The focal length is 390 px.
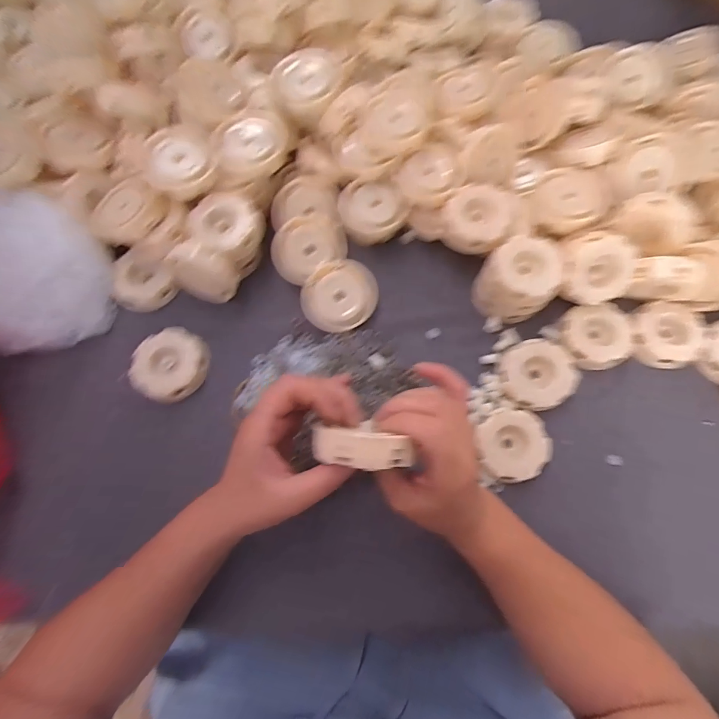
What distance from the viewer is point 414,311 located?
0.404 metres

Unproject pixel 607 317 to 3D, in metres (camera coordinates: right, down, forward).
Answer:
(0.246, -0.041, 0.383)

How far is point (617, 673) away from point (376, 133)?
48.2 centimetres

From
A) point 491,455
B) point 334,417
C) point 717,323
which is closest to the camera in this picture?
point 334,417

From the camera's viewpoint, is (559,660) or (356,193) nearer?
(559,660)

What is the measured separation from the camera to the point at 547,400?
14.14 inches

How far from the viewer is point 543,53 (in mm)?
459

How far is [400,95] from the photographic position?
14.82 inches

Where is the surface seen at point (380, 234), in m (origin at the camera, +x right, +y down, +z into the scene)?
(0.021, -0.130, 0.402)

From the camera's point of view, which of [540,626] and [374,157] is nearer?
[540,626]

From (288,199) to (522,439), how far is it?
33.1cm

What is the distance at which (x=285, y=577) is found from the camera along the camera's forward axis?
1.223 feet

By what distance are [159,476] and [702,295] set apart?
2.044 feet

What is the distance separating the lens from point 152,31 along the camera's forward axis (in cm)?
38.6

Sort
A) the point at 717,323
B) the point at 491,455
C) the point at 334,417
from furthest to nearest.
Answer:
the point at 717,323, the point at 491,455, the point at 334,417

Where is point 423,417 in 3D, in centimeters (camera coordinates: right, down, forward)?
(3.8, 3.4, 22.7)

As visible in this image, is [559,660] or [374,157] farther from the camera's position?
[374,157]

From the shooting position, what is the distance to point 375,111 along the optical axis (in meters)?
0.377

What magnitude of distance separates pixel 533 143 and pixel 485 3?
20.5 centimetres

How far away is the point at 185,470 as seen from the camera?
1.659ft

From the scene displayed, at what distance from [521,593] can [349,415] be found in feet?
0.603

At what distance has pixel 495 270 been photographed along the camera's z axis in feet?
1.198

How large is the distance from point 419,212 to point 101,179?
32.7 cm
